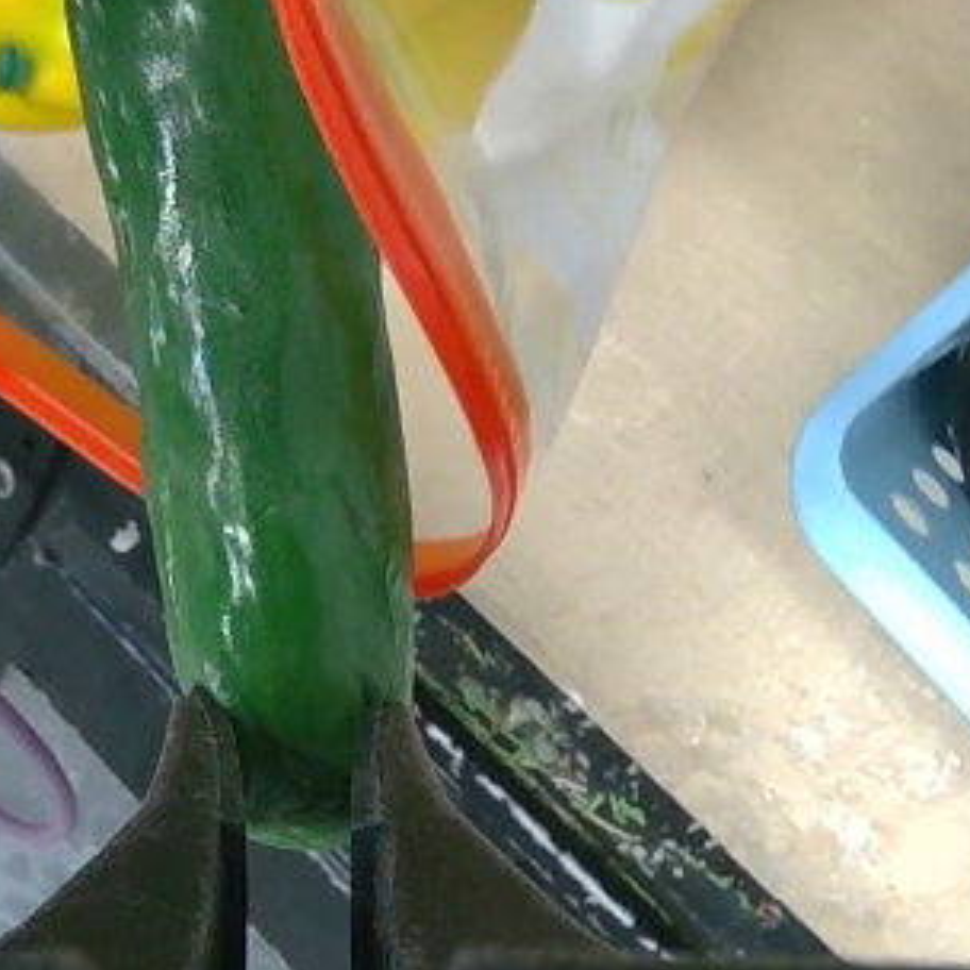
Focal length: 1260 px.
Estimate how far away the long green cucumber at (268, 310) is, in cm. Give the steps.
Physical size ≈ 2.6 cm
Edge pixels: (132, 334), (380, 291)
Size in the image = √((380 − 132)² + (334 − 291)²) = 252 px
Distance = focal length × physical size ÷ size in the image = 1260 × 2.6 ÷ 252 = 13.0 cm
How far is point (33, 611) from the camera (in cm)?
43.3
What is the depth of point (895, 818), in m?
0.30
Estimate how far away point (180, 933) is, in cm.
8.0
